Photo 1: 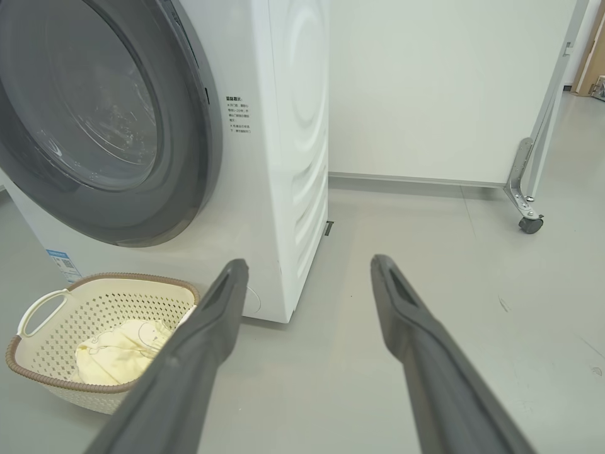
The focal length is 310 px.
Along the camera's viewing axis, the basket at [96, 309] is 644 mm out.
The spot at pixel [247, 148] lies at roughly 432 mm from the camera.
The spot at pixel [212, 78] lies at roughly 392 mm from the camera.
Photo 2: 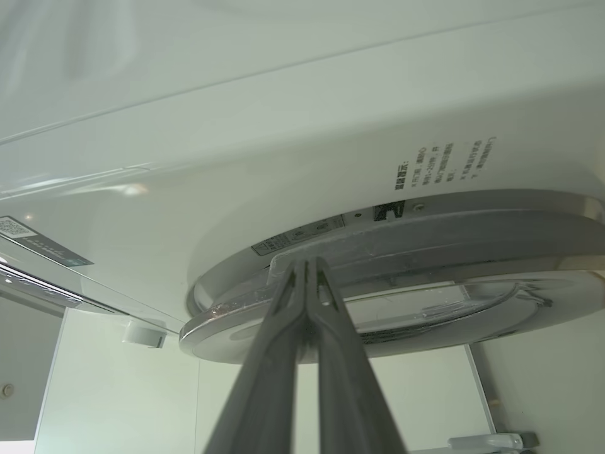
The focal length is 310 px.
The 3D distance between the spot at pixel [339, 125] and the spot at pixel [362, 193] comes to 41 mm.
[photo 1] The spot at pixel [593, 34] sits 2034 mm from the camera.
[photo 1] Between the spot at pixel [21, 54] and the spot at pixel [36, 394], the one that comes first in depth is the spot at pixel [21, 54].
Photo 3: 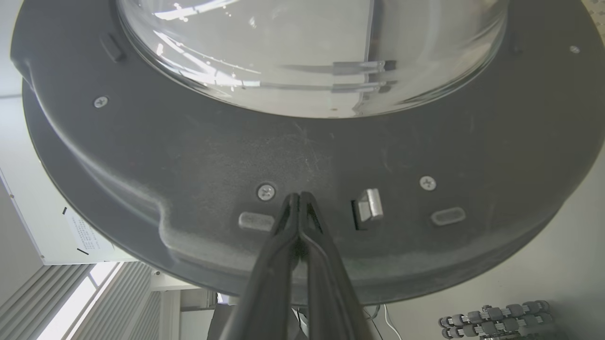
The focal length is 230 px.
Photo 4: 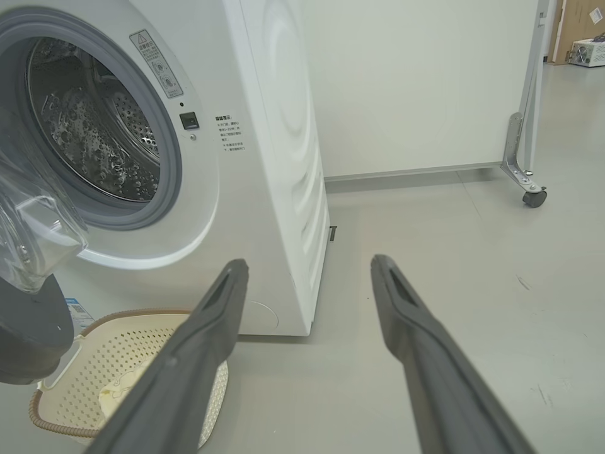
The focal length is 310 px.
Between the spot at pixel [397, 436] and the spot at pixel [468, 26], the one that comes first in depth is the spot at pixel [397, 436].
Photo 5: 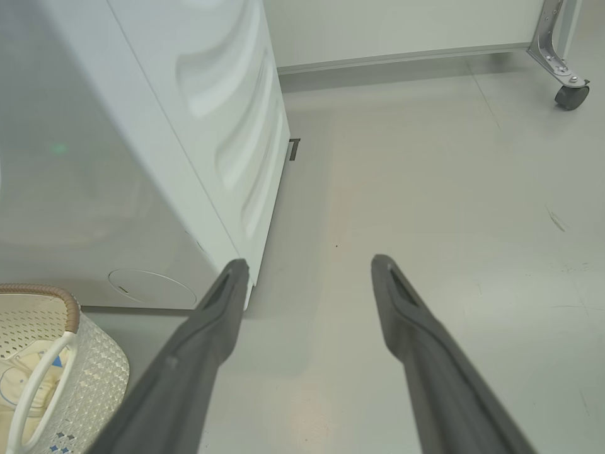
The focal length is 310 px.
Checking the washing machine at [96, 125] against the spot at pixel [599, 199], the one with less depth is the washing machine at [96, 125].
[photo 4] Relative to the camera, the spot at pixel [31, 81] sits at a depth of 511 mm.
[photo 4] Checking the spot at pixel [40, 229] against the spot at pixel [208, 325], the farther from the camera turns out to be the spot at pixel [40, 229].
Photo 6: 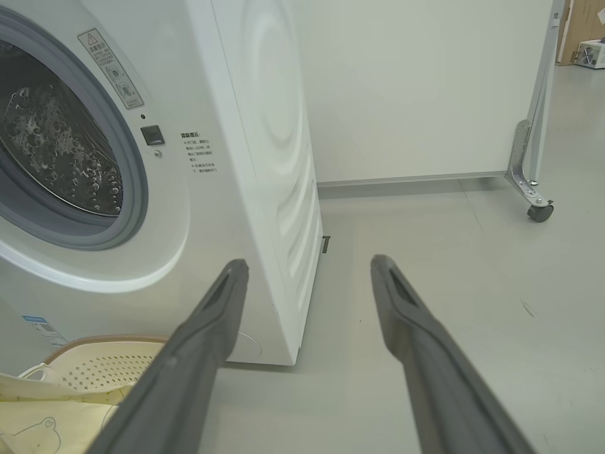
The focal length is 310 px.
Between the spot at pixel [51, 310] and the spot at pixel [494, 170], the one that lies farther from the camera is the spot at pixel [494, 170].
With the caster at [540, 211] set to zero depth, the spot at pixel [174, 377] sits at -747 mm.
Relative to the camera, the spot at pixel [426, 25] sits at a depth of 755 mm.
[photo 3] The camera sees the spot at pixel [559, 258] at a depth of 396 mm.
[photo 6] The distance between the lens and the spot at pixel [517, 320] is 606 mm.
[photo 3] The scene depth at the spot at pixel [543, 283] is 420 mm.
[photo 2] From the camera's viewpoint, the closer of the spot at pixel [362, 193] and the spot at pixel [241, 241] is the spot at pixel [362, 193].
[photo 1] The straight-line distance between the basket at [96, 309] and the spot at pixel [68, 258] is 158 mm.
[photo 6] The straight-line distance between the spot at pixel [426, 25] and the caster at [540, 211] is 565 mm.
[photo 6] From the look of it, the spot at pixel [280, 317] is 496 mm from the camera.
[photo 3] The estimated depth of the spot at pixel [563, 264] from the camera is 391 mm.
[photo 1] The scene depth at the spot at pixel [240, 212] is 501 mm.
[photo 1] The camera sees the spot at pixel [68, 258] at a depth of 709 mm.
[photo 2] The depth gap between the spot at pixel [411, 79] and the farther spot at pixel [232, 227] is 47 mm.
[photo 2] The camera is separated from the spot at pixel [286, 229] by 175 mm.
